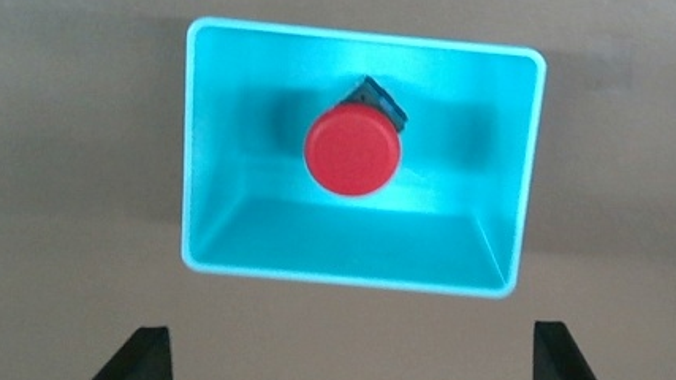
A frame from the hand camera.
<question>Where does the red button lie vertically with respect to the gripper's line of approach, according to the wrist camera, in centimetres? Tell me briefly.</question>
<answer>I'd say 4.0 centimetres up.</answer>
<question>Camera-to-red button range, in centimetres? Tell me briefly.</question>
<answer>Looks like 25.0 centimetres.</answer>
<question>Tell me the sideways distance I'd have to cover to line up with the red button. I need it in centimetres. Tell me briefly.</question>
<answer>Roughly 0.7 centimetres left.</answer>
